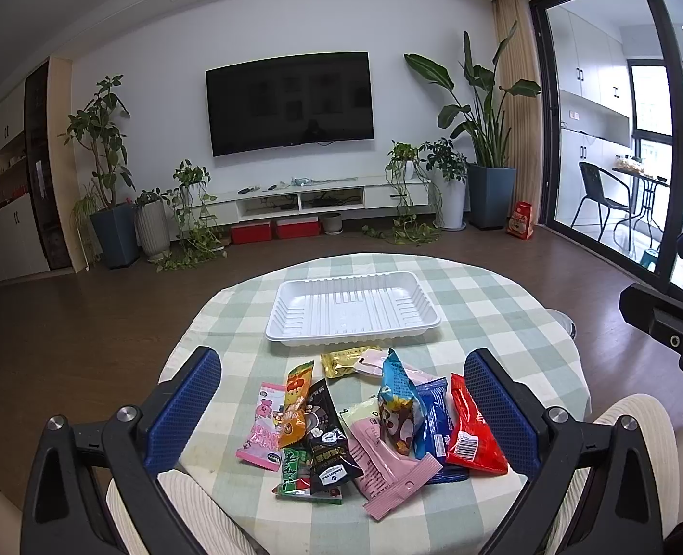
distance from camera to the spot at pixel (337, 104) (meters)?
Roughly 2.154 m from the viewpoint.
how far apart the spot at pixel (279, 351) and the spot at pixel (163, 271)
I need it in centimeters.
My estimate is 224.6 cm.
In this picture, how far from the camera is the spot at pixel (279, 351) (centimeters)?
Looks like 48.3 cm.
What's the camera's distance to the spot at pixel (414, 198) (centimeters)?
260.4 cm or so.
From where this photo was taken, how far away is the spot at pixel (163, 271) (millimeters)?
It's roughly 2216 mm from the lens.
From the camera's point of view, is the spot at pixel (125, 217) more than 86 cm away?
Yes
